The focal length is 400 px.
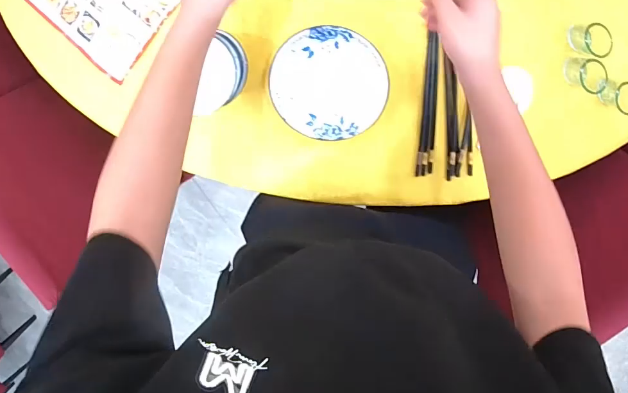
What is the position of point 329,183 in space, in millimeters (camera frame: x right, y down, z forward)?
(23, -21, 614)

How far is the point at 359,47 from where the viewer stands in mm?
504

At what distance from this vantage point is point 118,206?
1.058ft

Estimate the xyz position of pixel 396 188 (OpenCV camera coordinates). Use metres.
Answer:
(0.128, -0.013, 0.605)

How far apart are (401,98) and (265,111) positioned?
0.662 ft

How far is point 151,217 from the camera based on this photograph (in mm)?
338

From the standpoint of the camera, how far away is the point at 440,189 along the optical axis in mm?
600

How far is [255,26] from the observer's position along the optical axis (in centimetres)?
53.6

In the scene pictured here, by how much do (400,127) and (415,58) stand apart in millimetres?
105

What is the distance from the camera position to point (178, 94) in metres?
0.344

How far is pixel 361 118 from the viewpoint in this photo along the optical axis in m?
0.547

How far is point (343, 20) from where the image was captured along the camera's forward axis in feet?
1.677

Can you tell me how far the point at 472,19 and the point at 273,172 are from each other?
38.4cm

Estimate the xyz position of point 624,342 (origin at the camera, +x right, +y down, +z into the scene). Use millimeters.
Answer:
(1555, 656, 1397)

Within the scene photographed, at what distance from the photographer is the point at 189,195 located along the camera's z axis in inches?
56.81
